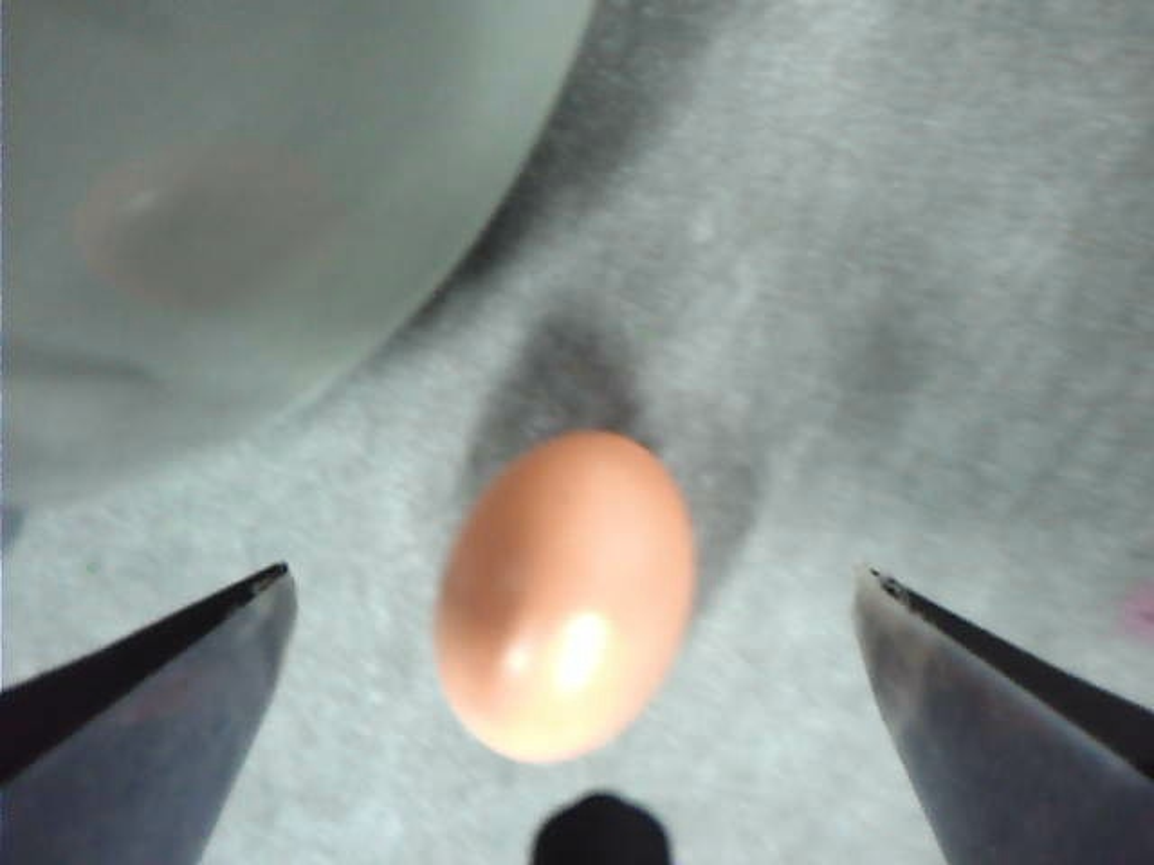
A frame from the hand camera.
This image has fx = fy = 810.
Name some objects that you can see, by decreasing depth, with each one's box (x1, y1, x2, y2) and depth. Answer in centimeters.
- pale green bowl: [4, 0, 591, 505], 13.8 cm
- brown egg: [436, 431, 694, 762], 12.8 cm

